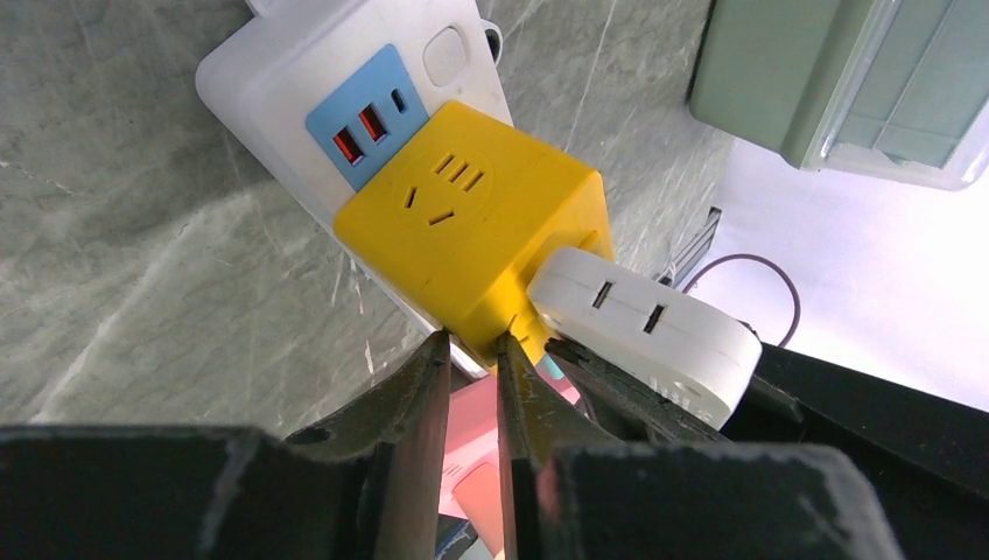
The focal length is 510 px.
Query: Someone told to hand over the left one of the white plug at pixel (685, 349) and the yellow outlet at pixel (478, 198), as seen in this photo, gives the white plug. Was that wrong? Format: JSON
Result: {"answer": "yes"}
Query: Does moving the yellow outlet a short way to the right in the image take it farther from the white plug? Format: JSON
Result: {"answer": "no"}
